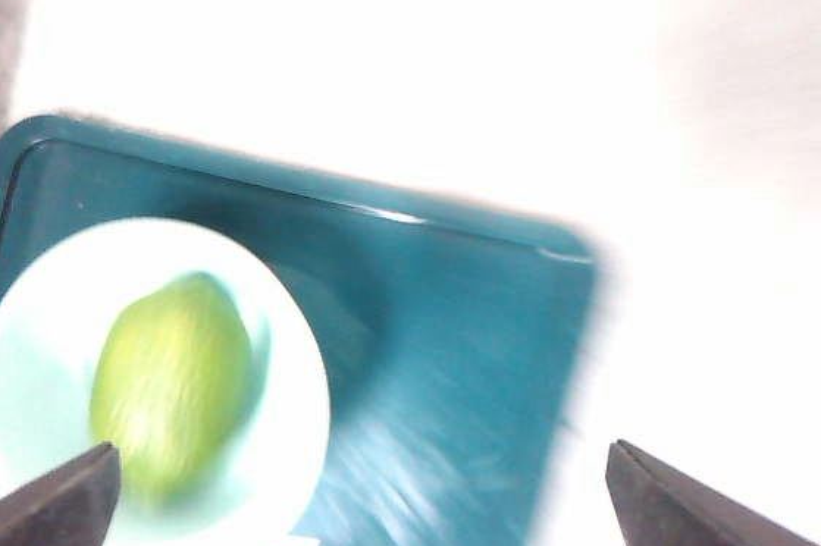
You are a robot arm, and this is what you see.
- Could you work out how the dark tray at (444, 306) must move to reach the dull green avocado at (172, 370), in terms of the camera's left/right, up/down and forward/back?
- left: 95 millimetres, down: 21 millimetres and back: 46 millimetres
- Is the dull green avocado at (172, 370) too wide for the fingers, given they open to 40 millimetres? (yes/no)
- yes
